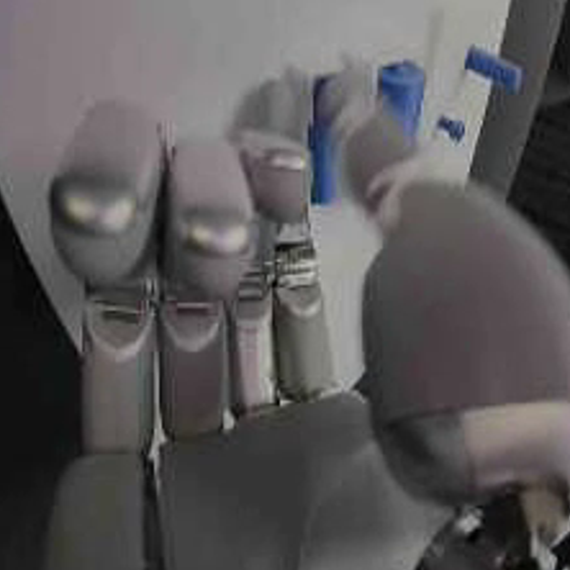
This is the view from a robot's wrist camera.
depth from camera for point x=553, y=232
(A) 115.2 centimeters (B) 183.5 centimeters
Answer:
A
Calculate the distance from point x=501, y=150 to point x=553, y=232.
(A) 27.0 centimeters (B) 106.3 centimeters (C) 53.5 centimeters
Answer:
B
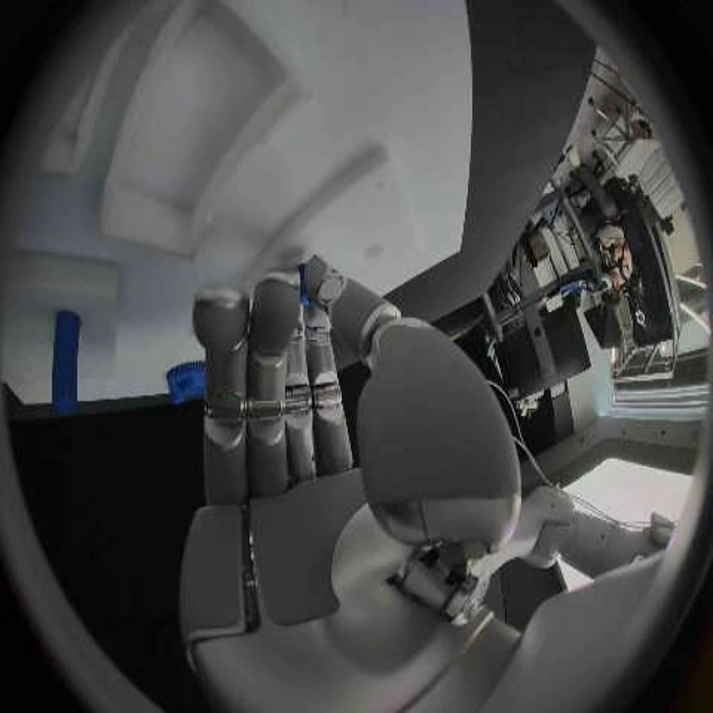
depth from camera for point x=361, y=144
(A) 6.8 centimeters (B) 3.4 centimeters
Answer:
A
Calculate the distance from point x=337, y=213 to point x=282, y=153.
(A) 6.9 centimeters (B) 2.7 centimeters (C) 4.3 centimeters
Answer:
C
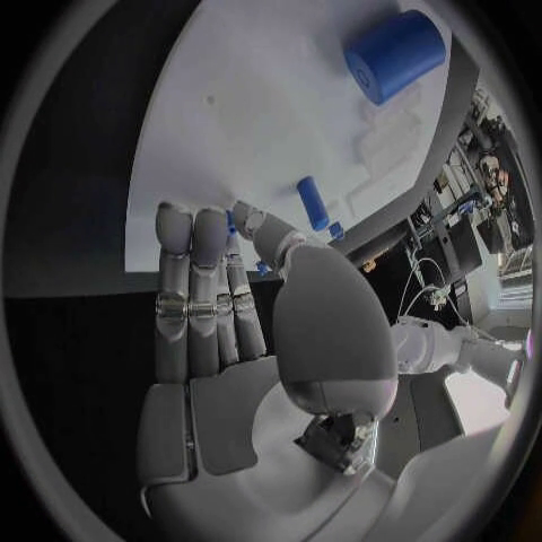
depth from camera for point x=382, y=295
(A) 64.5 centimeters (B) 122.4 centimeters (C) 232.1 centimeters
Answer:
C
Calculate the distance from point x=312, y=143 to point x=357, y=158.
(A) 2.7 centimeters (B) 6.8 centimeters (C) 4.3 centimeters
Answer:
B
